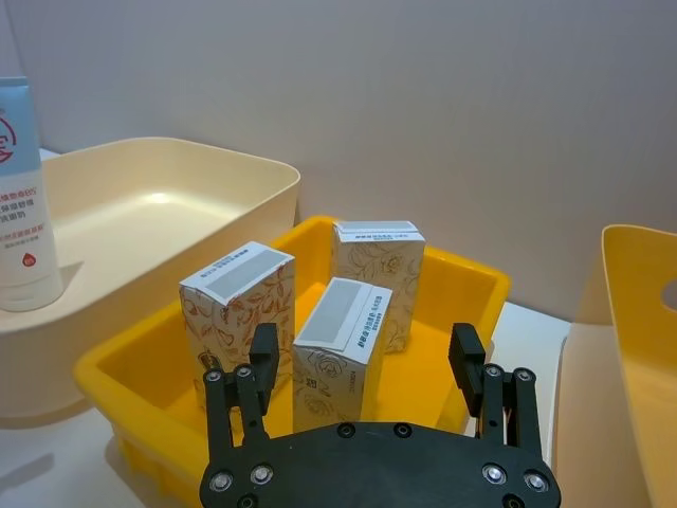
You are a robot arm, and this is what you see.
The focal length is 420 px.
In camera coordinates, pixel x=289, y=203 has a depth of 43.5 cm.
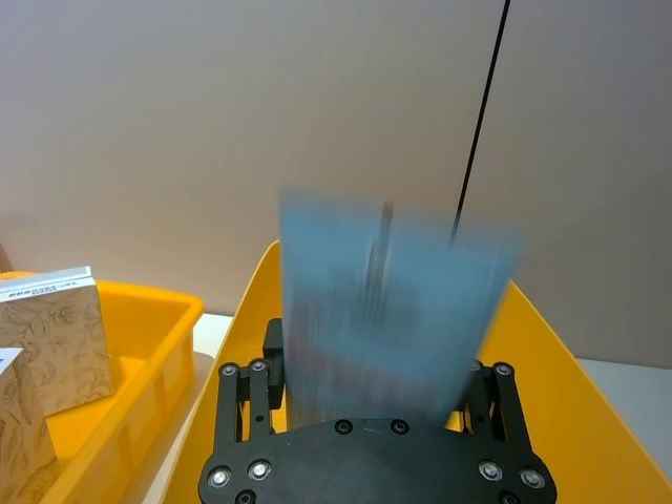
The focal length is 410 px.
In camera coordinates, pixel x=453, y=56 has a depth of 33.8 cm.
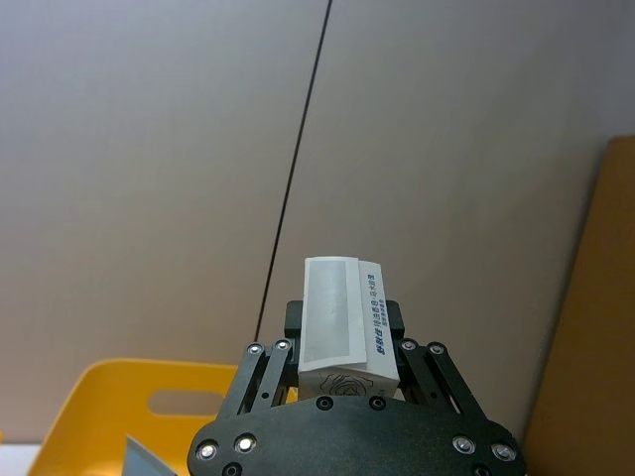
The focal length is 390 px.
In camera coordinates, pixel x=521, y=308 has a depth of 57.3 cm.
